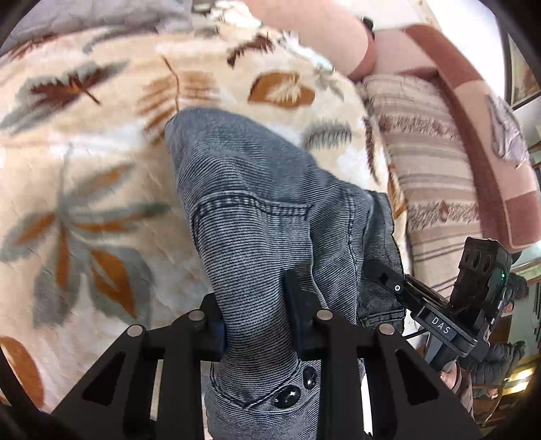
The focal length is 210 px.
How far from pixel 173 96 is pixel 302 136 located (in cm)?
18.6

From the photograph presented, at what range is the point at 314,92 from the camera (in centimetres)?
35.6

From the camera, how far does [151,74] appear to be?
0.176 meters

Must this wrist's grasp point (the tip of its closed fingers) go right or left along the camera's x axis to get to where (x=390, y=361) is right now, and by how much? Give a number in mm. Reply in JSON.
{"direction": "right", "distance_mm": 43}

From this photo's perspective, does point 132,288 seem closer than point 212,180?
No

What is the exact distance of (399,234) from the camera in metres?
0.372

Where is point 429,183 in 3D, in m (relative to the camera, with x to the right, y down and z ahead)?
(0.427, -0.095, 0.390)

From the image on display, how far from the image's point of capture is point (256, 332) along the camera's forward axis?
0.270 ft

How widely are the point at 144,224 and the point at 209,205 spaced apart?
0.281 ft

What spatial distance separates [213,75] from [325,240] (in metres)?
0.252

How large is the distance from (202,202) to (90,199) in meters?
0.112

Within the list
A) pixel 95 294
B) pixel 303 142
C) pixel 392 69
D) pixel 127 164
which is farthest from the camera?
pixel 392 69

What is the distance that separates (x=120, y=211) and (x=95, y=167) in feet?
0.157

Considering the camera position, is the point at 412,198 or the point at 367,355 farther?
the point at 412,198

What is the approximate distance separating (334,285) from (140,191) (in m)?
0.167

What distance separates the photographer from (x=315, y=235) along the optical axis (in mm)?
141

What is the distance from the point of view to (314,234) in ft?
0.462

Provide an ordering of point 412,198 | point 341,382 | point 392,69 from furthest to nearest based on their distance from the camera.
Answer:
point 392,69 → point 412,198 → point 341,382

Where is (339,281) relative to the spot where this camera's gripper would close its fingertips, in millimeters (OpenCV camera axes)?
(56, 8, 5)

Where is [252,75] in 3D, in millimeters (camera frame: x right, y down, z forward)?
(-12, -230, 269)

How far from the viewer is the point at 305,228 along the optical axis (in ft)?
0.421

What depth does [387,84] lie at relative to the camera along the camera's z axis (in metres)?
0.456

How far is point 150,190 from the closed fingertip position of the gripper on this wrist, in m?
0.113

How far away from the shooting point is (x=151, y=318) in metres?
0.128

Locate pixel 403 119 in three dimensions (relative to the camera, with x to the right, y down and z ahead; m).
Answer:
(0.403, -0.286, 0.432)

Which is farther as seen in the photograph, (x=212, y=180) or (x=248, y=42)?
(x=248, y=42)

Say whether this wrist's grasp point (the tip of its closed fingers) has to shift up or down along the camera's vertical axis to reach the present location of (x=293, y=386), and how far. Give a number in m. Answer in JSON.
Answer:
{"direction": "down", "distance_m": 0.048}
